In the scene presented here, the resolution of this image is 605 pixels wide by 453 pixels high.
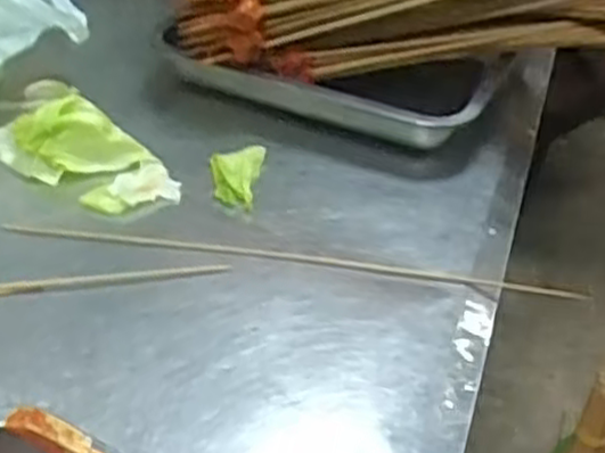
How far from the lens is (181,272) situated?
1.822 feet

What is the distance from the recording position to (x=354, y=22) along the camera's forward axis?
0.693m

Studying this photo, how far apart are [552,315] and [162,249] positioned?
0.995 m

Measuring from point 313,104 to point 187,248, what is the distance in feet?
0.610

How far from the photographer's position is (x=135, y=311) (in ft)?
1.703

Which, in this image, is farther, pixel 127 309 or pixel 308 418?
pixel 127 309

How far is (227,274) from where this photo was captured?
55.4 cm

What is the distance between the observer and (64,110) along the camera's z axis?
25.20 inches

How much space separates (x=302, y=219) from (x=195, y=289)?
107mm

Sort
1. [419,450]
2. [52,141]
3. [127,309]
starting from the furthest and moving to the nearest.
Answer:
[52,141] > [127,309] > [419,450]

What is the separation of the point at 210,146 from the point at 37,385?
27.0 centimetres

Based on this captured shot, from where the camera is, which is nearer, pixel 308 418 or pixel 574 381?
pixel 308 418

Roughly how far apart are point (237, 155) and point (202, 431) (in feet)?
0.901

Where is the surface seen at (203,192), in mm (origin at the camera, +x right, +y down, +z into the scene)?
(-75, -26, 640)

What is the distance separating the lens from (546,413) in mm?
1338

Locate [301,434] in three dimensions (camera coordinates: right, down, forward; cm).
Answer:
(-0.1, 11.0, 45.0)

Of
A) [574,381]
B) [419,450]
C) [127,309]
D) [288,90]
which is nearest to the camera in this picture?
[419,450]

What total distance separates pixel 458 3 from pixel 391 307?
0.288 metres

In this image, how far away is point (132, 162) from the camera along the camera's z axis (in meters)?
0.650

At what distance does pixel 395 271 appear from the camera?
56.7 cm

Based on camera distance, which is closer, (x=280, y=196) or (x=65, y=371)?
(x=65, y=371)

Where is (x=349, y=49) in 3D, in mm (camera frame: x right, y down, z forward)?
(39, -148, 709)

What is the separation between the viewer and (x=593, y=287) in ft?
5.134
